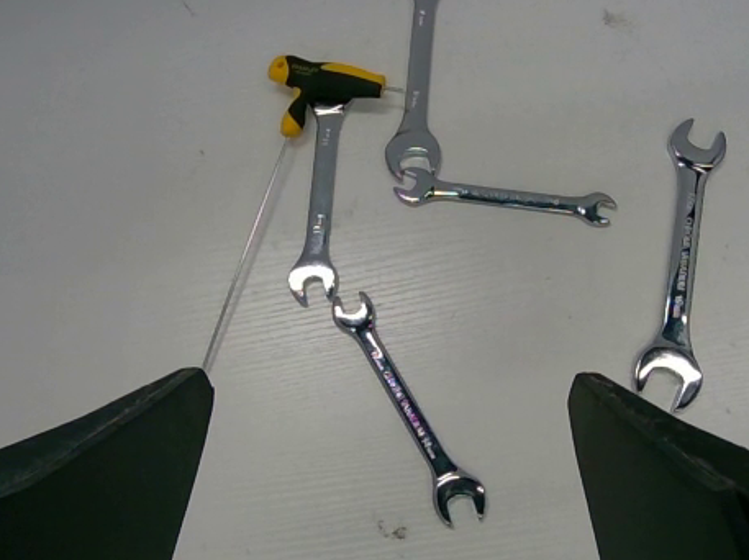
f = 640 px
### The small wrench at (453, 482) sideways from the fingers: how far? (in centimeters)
Around 2.9 cm right.

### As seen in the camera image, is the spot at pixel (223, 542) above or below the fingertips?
In the camera image, the spot at pixel (223, 542) is below the fingertips.

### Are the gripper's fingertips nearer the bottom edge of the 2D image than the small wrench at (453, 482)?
No.

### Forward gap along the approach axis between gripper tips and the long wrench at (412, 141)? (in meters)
I'd say 0.260 m.

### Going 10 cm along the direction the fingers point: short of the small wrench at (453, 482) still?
no

